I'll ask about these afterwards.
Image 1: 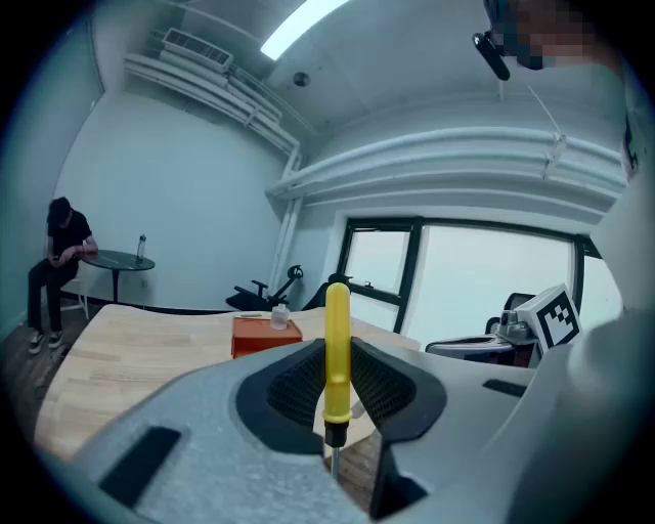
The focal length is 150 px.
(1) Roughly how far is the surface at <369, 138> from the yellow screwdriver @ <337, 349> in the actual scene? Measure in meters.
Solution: 2.22 metres
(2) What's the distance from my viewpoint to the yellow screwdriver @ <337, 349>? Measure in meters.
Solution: 0.10 metres
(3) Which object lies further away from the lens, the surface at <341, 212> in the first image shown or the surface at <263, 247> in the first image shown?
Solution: the surface at <263, 247> in the first image shown
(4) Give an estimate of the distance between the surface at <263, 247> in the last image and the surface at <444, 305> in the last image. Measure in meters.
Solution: 2.42 metres
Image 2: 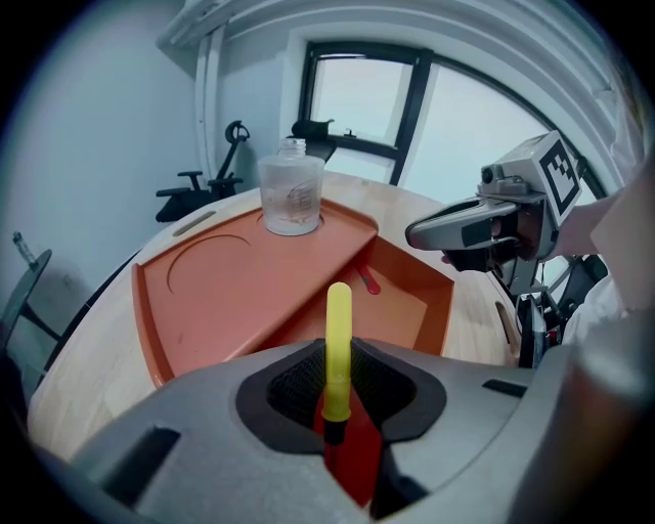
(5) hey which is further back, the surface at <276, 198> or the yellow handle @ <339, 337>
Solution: the surface at <276, 198>
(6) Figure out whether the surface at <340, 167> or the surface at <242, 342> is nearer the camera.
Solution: the surface at <242, 342>
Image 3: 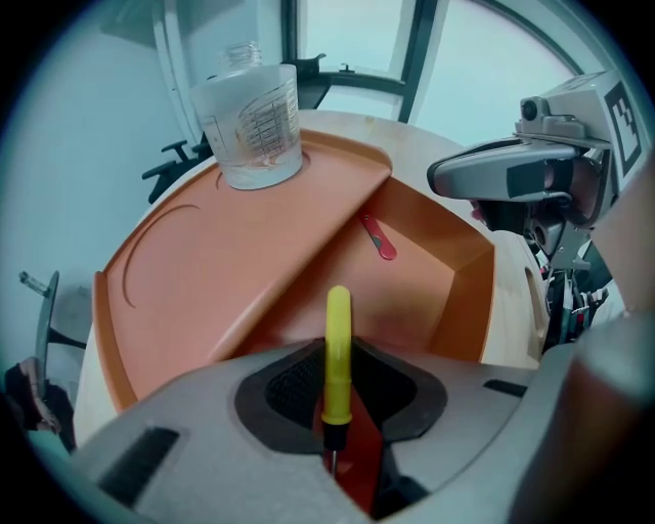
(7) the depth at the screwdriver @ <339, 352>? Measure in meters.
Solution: 0.10 metres
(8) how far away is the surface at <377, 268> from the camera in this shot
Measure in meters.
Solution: 0.14 metres
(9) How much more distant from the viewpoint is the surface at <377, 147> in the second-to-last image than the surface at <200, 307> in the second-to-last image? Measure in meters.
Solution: 0.95 metres
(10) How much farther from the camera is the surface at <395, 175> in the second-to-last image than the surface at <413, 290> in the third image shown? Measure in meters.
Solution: 0.96 metres
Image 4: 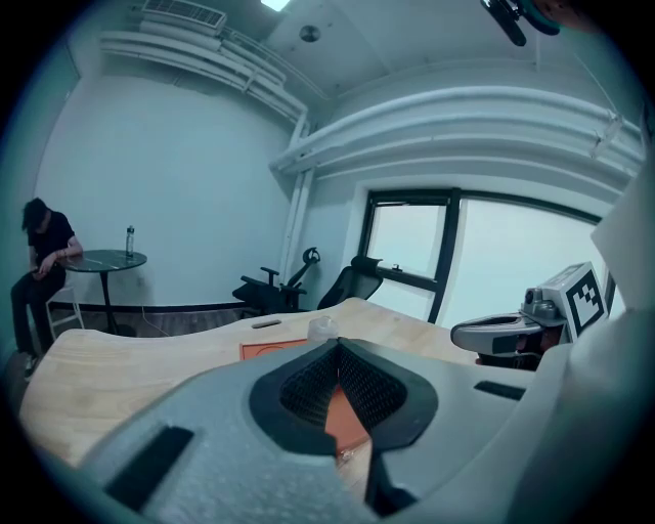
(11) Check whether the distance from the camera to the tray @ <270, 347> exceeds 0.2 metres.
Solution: yes
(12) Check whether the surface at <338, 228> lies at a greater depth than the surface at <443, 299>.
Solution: yes
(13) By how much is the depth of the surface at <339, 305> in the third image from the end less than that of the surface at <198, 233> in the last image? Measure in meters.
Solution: 1.25 metres
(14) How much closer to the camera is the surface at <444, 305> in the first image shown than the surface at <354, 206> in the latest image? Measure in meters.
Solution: 0.32 metres
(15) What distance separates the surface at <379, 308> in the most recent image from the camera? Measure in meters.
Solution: 0.89 metres
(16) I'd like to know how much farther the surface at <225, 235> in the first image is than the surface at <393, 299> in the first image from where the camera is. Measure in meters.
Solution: 0.33 metres
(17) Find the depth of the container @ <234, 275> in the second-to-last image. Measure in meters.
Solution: 0.06 metres
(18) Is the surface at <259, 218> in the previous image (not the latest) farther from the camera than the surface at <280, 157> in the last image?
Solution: no
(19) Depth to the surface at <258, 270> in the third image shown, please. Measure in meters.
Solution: 0.07 metres
